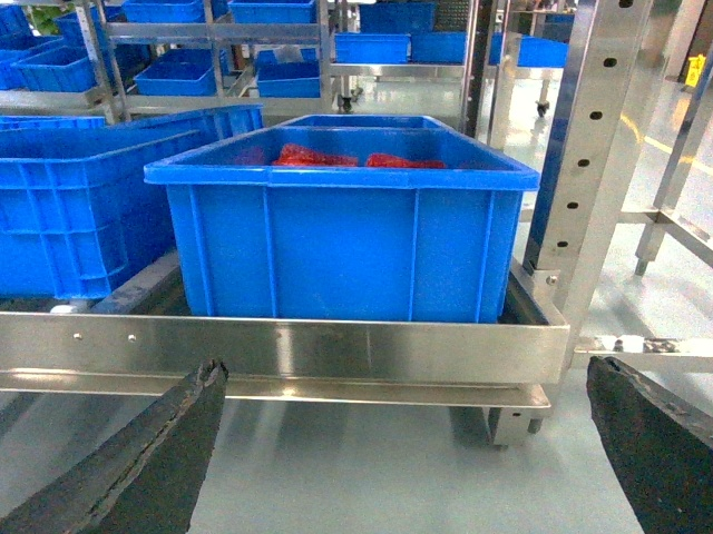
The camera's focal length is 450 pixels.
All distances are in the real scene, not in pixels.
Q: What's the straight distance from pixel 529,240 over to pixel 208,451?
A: Looks like 56.3 cm.
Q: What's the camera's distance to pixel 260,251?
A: That's 43.4 cm.
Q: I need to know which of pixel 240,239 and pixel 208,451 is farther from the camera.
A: I'd go with pixel 240,239.
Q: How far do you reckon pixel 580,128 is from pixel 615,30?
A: I'd say 9.2 cm.
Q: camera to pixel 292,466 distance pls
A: The camera is 73.3 cm from pixel 292,466.
